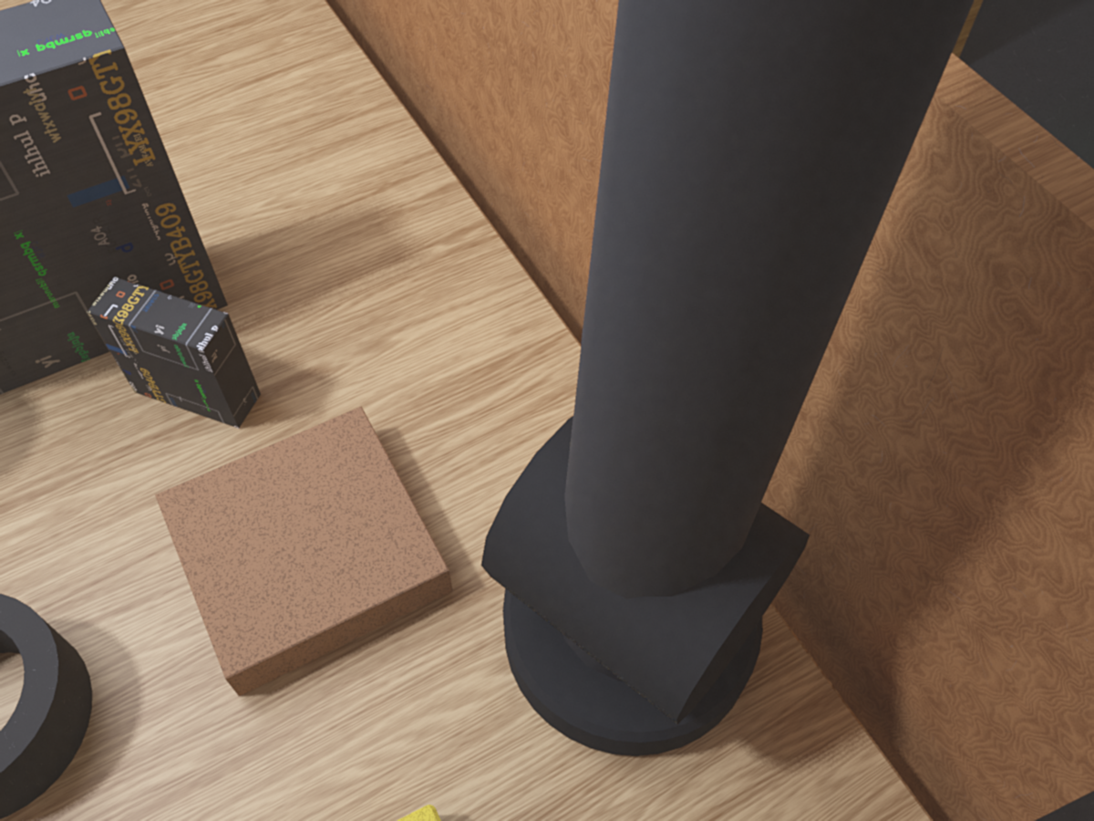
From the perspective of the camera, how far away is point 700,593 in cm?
43.5

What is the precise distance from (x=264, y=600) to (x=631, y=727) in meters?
0.21

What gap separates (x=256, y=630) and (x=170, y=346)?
174 mm

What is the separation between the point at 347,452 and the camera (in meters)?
0.61

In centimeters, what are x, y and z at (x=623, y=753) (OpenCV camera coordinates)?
(4.0, 18.0, 53.7)

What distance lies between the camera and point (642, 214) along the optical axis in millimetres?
277

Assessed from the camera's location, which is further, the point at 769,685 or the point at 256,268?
the point at 256,268

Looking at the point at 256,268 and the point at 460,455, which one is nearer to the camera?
the point at 460,455

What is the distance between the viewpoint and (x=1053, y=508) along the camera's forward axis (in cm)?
38.4

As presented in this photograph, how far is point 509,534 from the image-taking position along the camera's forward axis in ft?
1.54

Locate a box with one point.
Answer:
(176,351)

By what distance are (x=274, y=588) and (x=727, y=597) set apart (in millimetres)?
261

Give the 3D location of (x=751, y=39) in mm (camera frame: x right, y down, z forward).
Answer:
(44, -79, 218)

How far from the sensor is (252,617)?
55.2 centimetres

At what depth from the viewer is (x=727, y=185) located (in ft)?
0.82

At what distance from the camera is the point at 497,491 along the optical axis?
0.63 metres

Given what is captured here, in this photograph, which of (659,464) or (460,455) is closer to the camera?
(659,464)

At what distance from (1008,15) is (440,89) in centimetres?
174.6
